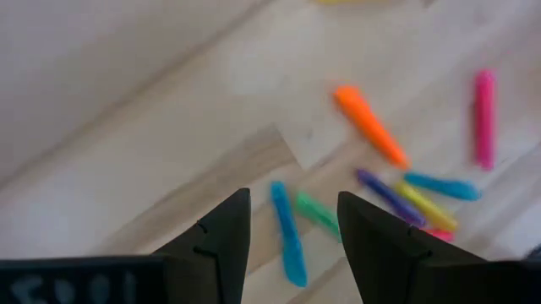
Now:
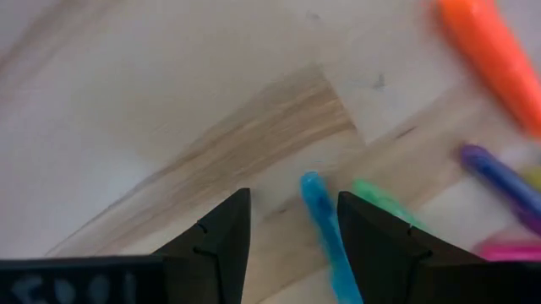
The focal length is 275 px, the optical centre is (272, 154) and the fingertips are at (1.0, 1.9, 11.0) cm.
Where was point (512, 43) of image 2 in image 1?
[372, 115]
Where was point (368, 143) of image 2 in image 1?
[305, 169]
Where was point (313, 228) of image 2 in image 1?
[275, 222]
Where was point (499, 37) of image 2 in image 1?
[365, 112]
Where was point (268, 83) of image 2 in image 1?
[247, 135]
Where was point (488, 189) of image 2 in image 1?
[375, 196]
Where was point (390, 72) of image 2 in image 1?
[313, 129]
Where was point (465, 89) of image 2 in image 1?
[354, 138]
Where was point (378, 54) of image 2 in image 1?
[306, 120]
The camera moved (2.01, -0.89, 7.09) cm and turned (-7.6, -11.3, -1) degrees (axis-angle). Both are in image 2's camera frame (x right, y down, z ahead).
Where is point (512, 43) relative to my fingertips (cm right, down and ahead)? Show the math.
In image 1: (372, 115)
Lens distortion: small
Without the rotation = (372, 115) rotated by (7.6, 11.3, 1) degrees = (445, 73)
Disparity in x = 445 - 512 = -67 px
Pixels from centre = 445 - 272 = 173 px
Depth = (focal length * move right - pixels from centre * move ahead) / disparity = (275 * 2.01 - 173 * 7.09) / (-67) = (552.75 - 1226.57) / (-67) = -673.82 / (-67) = 10.1 cm
Right of the camera = (x - centre x) * depth / focal length = (512 - 272) * 10.1 / 275 = 8.8 cm
Down from the camera = (y - centre y) * depth / focal length = (43 - 154) * 10.1 / 275 = -4.1 cm
From the fingertips = (right, down, depth) - fingertips = (8.8, -4.1, 10.1) - (1.0, 1.9, 11.0) = (7.8, -6.0, -0.9) cm
If I closed now, would that point be between the fingertips? no
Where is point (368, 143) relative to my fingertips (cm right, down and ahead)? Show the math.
In image 1: (305, 169)
Lens distortion: small, but there's too little parallax to triangulate reliably
Estimated depth ≈ 11.2 cm
Right of the camera = (x - centre x) * depth / focal length = (368 - 272) * 11.2 / 275 = 3.9 cm
Down from the camera = (y - centre y) * depth / focal length = (143 - 154) * 11.2 / 275 = -0.4 cm
From the fingertips = (right, down, depth) - fingertips = (3.9, -0.4, 11.2) - (1.0, 1.9, 11.0) = (2.9, -2.3, 0.2) cm
If I closed now, would that point be between the fingertips? no
